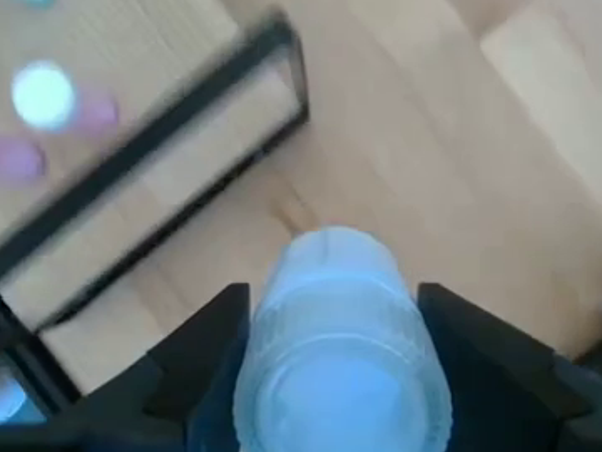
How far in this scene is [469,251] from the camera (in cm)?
33.5

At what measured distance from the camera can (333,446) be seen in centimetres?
7.8

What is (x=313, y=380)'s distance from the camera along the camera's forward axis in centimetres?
7.6

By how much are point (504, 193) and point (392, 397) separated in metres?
0.281

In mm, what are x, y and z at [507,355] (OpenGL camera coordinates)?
(27, -17, -73)

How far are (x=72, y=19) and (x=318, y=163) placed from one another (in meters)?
0.161

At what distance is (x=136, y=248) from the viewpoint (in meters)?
0.301

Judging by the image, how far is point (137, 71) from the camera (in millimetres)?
289

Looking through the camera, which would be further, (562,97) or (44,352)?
(44,352)

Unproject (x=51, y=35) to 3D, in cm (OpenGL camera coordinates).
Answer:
(-13.8, 10.5, -29.0)

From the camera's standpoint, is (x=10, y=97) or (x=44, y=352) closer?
(x=10, y=97)

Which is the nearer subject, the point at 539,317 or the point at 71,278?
the point at 71,278

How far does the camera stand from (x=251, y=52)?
0.152 meters

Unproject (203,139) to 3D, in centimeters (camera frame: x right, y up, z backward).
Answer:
(-5.3, 4.7, -28.9)

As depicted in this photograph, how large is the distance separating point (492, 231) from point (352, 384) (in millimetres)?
281

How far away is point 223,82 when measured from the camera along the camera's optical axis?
15.3cm

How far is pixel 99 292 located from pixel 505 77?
0.278 meters

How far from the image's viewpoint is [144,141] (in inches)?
5.86

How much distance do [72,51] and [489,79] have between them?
24.1cm

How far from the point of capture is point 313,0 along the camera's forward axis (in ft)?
1.065

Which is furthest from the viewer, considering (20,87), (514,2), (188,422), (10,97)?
(514,2)

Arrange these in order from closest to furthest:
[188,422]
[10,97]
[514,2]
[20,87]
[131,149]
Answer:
[188,422], [131,149], [20,87], [10,97], [514,2]
